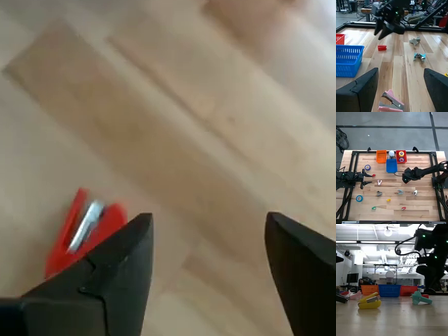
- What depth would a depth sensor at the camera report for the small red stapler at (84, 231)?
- Roughly 13.9 centimetres.
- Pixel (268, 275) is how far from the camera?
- 15.7 centimetres or so.
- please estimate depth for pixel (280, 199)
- It's roughly 16.5 centimetres from the lens.
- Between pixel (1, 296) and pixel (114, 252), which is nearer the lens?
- Pixel (114, 252) is closer to the camera.
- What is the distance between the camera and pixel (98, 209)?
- Around 14.4 centimetres.
